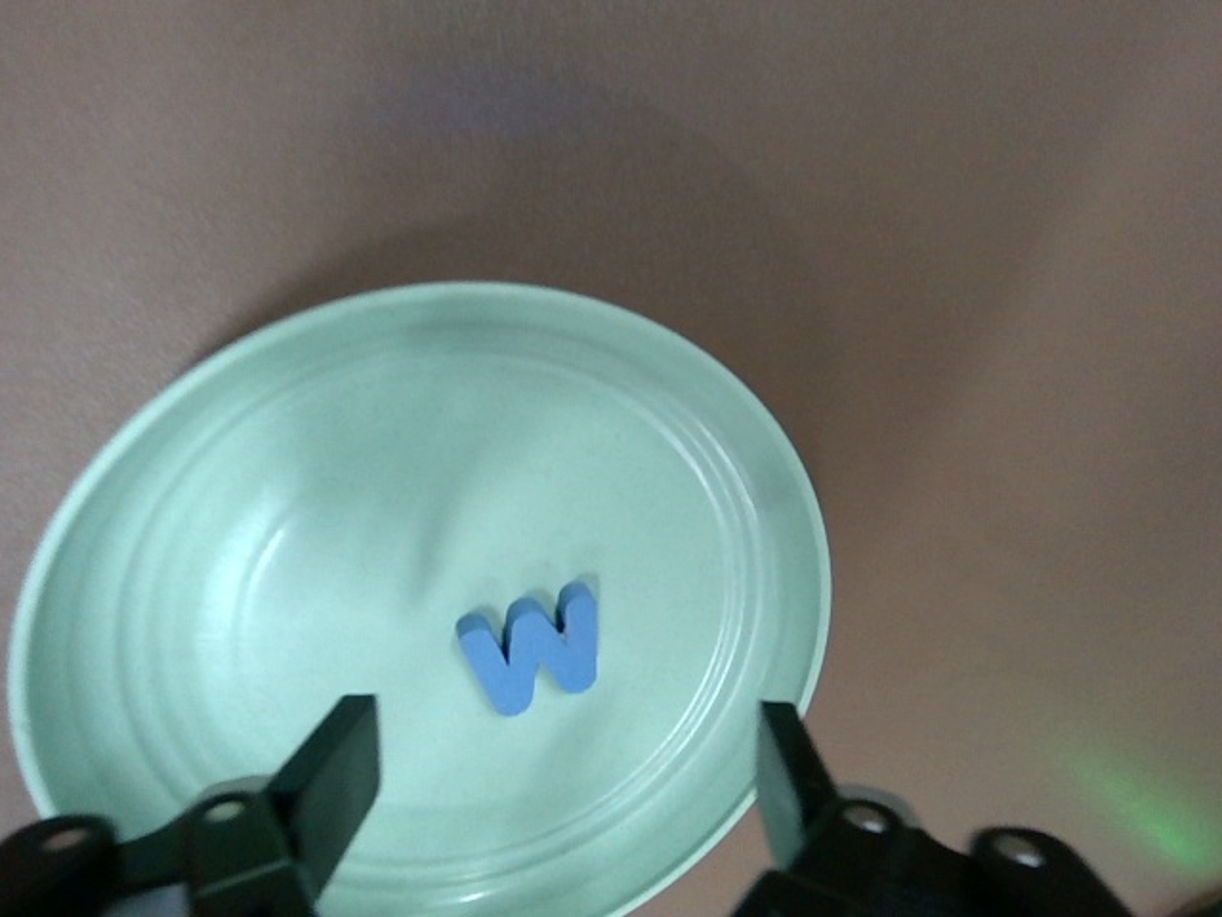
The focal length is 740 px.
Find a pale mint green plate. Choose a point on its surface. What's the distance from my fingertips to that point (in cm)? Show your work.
Where the fingertips would meet: pixel (570, 746), depth ≈ 16.4 cm
Pale mint green plate: pixel (287, 497), depth ≈ 17.8 cm
Ahead = object depth - fingertip depth = 17.8 - 16.4 = 1.4 cm
Right of the fingertips ≈ -6.9 cm
Down from the fingertips ≈ -5.5 cm
Straight-line distance = √(ahead² + right² + down²) = √(1.4² + (-6.9)² + (-5.5)²) = 8.9 cm
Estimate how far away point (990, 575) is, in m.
0.27
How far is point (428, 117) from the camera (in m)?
0.17
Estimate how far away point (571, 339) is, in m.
0.17
